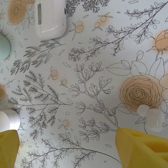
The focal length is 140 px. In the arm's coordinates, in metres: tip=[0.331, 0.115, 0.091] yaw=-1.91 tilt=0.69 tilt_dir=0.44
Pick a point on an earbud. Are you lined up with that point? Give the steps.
Earbud: at (151, 118)
Going straight down, the gripper lands at: (99, 115)
Gap right in the picture ≈ 0.053 m
Gap up in the picture ≈ 0.002 m
Picture right, in the arm's axes = (cos(yaw), sin(yaw)) = (cos(-1.91), sin(-1.91)) = (-0.333, -0.943)
Picture up, in the arm's axes = (-sin(yaw), cos(yaw)) = (0.943, -0.333)
Move = gap right * picture right + gap up * picture up = 0.053 * (-0.333, -0.943) + 0.002 * (0.943, -0.333) = (-0.016, -0.051) m
New position = tip + move = (0.331, 0.115) + (-0.016, -0.051) = (0.315, 0.064) m
Distance to move = sqrt((-0.016)^2 + (-0.051)^2) = 0.053 m
Lined up (within 0.02 m)? 0.053 >= 0.02, so no
